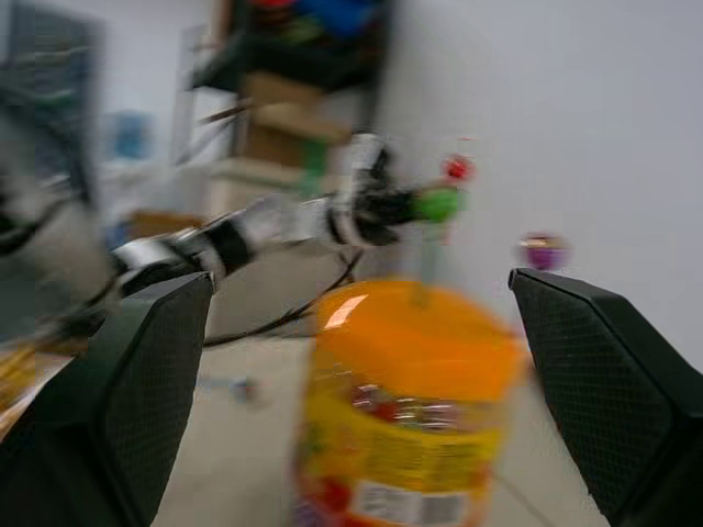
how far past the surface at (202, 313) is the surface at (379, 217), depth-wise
34.0 cm.
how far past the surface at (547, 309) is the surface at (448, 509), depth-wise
17.4 cm.
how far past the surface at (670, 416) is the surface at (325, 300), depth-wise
25.9 cm.
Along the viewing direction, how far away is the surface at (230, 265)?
44.5 cm.
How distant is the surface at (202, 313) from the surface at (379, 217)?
35.1 cm.
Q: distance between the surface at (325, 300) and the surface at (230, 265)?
16.8 cm.
